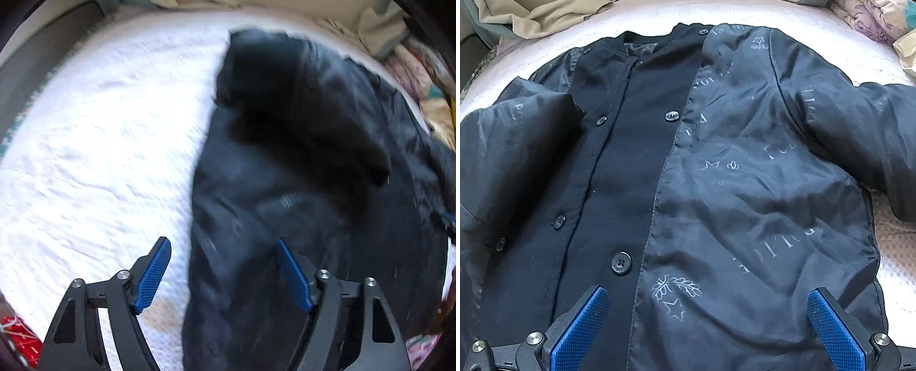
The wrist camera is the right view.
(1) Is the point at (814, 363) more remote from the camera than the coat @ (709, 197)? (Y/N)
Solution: N
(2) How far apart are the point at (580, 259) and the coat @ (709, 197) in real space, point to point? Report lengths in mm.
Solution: Roughly 99 millimeters in a straight line.
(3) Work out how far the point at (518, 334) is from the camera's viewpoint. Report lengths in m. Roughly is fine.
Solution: Depth: 0.12 meters.
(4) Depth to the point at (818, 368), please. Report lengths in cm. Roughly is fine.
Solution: The camera is 8 centimeters from the point at (818, 368).
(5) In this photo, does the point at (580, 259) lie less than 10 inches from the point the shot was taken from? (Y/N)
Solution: Y
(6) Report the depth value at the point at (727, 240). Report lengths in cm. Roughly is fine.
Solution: About 13 centimeters.
